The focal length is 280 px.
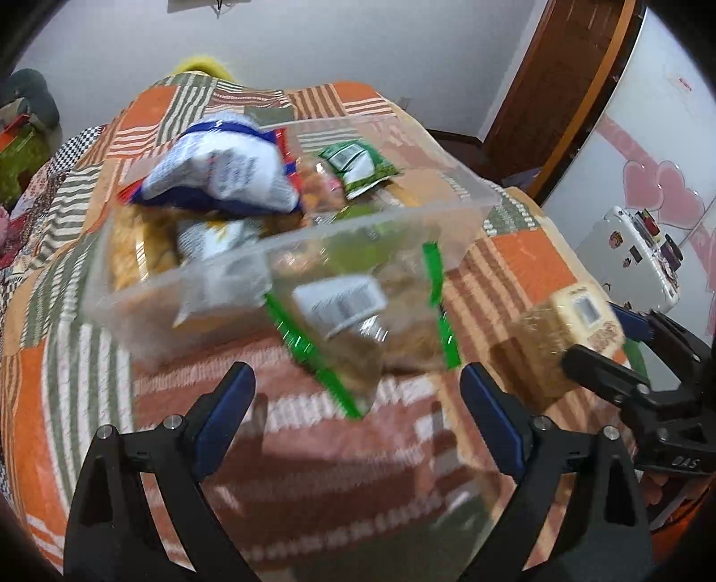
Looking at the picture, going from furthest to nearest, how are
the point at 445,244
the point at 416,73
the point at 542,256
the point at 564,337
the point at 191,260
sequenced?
1. the point at 416,73
2. the point at 542,256
3. the point at 445,244
4. the point at 191,260
5. the point at 564,337

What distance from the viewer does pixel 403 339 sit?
13.1 cm

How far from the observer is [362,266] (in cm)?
13.7

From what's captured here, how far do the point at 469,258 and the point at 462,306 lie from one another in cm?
5.3

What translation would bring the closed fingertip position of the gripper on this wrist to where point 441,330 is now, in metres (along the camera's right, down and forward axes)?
(0.050, -0.010, 0.030)

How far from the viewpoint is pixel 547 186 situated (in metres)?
1.009

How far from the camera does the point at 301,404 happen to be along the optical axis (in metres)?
0.137

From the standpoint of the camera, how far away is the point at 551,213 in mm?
1039

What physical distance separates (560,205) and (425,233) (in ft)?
4.172

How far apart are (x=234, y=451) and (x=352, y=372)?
7.9 cm

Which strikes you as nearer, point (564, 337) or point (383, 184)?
point (564, 337)

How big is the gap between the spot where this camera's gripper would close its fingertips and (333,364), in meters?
0.013

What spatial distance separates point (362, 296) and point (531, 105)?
85.91 inches

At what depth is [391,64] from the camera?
123.2cm

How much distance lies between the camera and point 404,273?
140 mm

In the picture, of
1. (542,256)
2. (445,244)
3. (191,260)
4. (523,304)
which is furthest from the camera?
(542,256)

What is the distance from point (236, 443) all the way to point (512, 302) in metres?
0.224

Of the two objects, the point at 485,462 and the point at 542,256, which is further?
the point at 542,256

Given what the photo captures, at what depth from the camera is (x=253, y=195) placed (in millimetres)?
131

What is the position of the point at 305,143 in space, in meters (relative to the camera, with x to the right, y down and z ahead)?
(-0.050, -0.135, 0.226)

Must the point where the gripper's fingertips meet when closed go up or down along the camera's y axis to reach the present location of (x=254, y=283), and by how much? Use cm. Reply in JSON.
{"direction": "up", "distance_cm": 3.8}

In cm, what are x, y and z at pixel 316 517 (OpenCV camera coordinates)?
(-2.1, 11.3, 10.1)

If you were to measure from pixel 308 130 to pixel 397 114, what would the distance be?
1.352ft

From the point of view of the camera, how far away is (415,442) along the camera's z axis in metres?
0.131

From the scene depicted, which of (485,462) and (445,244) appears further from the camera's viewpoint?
(445,244)

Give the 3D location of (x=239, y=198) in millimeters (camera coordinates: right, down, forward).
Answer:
(-63, -48, 131)

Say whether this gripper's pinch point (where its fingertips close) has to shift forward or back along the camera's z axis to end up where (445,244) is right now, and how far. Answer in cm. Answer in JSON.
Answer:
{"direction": "forward", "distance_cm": 4.9}
